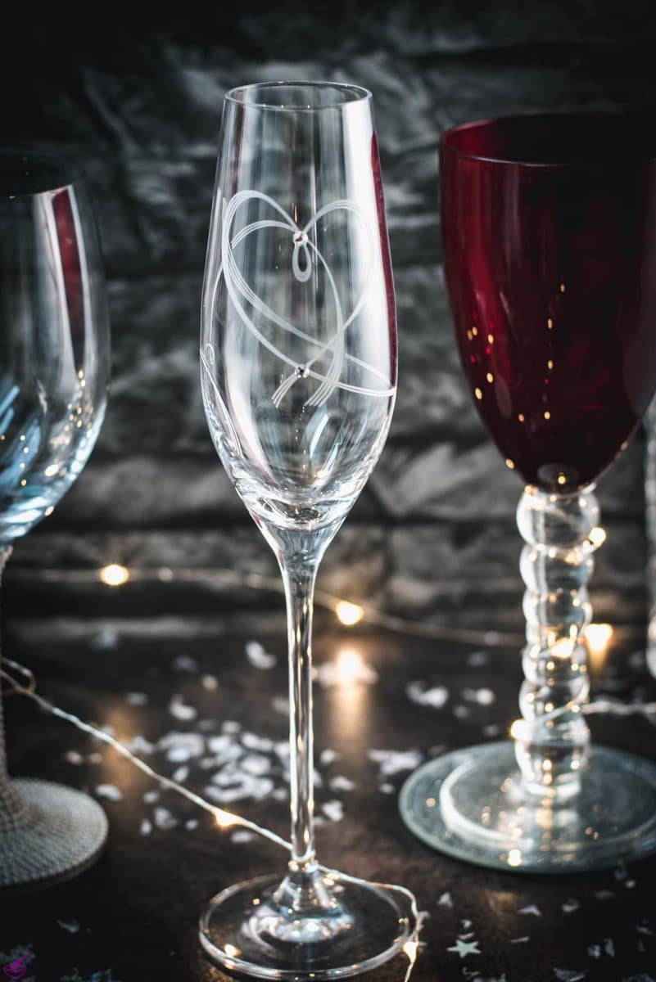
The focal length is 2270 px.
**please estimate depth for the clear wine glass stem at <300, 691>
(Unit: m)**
0.620 m

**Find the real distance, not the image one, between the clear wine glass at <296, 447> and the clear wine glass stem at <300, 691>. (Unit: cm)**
7.5 cm

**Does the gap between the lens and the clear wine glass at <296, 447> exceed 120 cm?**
No

